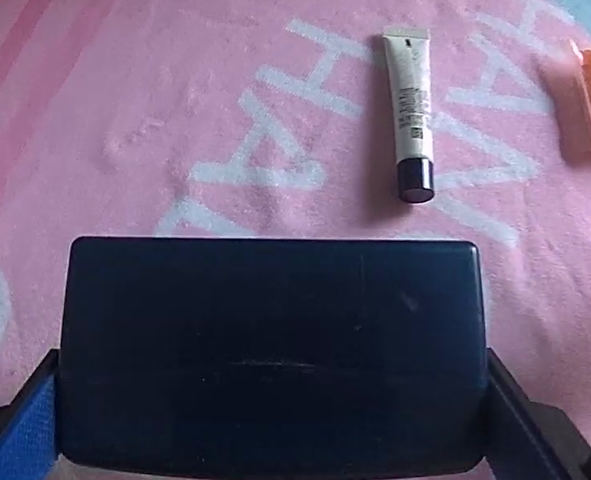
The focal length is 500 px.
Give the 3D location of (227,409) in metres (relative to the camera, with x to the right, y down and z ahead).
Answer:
(-0.013, 0.033, 0.093)

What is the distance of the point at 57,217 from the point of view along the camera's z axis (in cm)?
17.8

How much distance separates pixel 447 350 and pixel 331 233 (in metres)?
0.08

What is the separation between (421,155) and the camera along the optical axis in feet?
0.55

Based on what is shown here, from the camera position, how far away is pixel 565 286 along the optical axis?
16.4cm

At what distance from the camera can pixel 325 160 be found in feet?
0.59

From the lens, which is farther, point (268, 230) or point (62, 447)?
point (268, 230)

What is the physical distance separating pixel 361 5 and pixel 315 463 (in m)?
0.19

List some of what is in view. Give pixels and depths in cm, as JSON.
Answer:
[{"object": "pink towel", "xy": [124, 62], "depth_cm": 19.9}, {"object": "dark blue box", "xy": [274, 354], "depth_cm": 9.6}]

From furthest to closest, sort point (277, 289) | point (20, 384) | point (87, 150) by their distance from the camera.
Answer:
point (87, 150) > point (20, 384) > point (277, 289)

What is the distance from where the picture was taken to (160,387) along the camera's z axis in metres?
0.09

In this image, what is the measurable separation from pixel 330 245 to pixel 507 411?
0.05 m

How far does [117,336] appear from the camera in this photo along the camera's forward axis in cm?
9.6

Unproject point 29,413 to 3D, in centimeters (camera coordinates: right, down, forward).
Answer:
(-5.1, 3.4, 8.2)

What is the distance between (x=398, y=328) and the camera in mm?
99

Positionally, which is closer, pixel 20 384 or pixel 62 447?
pixel 62 447

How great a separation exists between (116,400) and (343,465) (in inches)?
1.85

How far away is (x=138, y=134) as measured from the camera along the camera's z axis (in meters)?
0.19
